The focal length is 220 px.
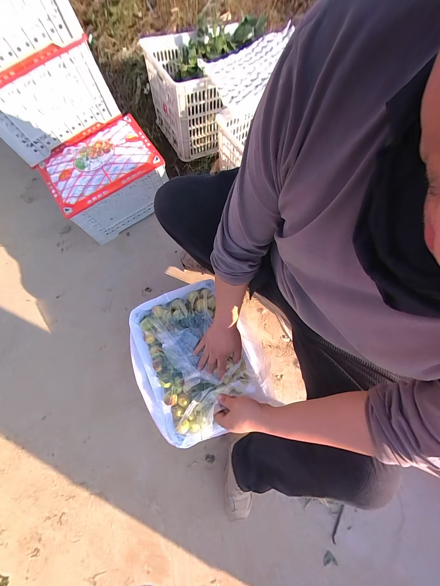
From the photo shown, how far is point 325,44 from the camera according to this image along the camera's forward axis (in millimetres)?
173

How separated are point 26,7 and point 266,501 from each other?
60.56 inches

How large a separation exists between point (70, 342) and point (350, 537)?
3.892 feet

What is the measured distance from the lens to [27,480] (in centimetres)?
77.7

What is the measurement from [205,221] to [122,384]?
70.7 centimetres

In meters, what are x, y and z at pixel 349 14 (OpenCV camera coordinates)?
(0.093, -0.201, 0.161)

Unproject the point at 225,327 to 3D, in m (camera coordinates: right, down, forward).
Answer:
(0.014, 0.085, 0.564)

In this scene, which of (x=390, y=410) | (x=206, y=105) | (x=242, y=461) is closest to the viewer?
(x=390, y=410)

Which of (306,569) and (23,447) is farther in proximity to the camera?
(23,447)

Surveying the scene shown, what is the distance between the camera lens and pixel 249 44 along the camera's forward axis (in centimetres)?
81.6

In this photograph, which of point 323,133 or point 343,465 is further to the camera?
point 343,465

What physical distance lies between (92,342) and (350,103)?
1.007 metres

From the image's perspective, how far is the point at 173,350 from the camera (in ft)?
2.104

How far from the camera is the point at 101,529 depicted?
0.749 meters

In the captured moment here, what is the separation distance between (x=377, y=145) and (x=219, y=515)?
102.6cm

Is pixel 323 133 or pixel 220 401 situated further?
pixel 220 401

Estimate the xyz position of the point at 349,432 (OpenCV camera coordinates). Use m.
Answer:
(0.207, 0.223, 0.359)

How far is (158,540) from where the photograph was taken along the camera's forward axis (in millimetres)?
743

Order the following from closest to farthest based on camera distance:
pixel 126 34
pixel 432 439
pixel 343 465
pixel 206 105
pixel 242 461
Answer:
pixel 432 439, pixel 343 465, pixel 242 461, pixel 206 105, pixel 126 34

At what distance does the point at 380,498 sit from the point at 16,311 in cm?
124.4

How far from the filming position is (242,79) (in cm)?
74.4

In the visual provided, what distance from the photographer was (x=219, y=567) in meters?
0.711

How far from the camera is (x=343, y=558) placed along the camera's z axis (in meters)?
0.717
